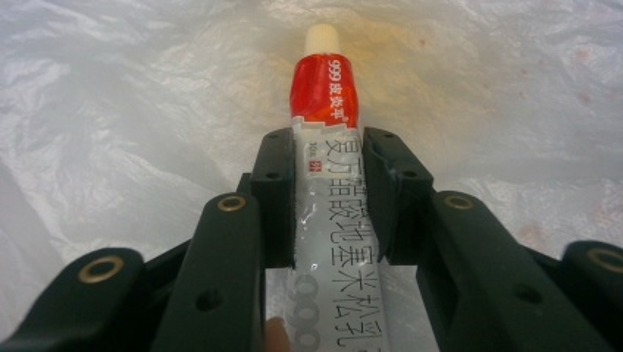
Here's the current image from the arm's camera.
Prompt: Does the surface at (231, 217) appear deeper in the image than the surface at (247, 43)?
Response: no

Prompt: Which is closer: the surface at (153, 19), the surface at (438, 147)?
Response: the surface at (438, 147)

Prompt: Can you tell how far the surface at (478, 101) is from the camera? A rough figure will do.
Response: 0.13 metres

